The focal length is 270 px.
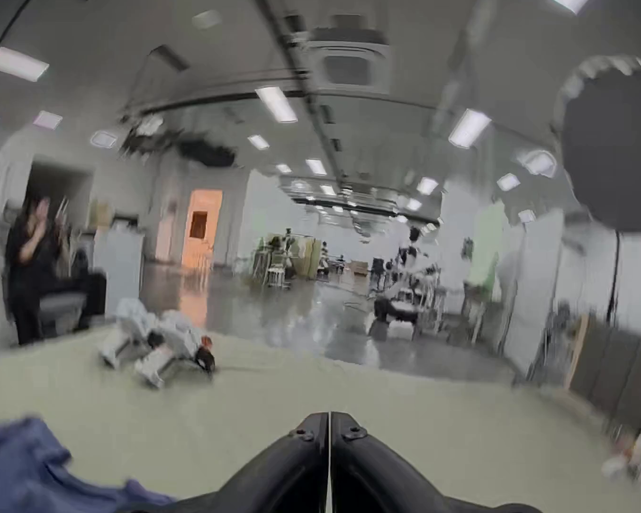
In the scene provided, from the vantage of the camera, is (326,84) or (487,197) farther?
(487,197)

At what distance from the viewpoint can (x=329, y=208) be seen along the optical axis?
6571mm

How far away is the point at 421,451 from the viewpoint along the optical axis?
439mm

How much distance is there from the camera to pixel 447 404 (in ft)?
2.19

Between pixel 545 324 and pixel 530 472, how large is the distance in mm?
2414

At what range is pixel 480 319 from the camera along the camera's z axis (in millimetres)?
3527

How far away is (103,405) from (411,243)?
408.6cm

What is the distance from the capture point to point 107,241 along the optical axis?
6.027ft

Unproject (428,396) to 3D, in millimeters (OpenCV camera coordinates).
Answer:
(340, 430, 718)

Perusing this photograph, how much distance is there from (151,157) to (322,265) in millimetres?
5562

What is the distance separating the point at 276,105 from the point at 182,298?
3.56 meters

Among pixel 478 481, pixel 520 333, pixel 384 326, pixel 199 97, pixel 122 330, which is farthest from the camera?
pixel 199 97

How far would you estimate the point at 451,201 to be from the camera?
5.33m

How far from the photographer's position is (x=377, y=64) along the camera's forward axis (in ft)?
8.88

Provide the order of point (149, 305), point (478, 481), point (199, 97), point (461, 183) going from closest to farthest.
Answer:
point (478, 481)
point (149, 305)
point (199, 97)
point (461, 183)

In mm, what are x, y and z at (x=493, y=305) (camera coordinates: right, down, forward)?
(2613, 656, 3467)

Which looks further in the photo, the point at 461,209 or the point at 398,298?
the point at 461,209

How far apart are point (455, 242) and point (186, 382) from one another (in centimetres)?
572.7

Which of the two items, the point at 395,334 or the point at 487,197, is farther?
the point at 487,197

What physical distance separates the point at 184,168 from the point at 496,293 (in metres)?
7.38

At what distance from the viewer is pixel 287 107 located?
438.3cm

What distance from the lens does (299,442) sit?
7.3 cm

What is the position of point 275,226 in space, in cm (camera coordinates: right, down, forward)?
(-110.0, -73.9, 648.5)
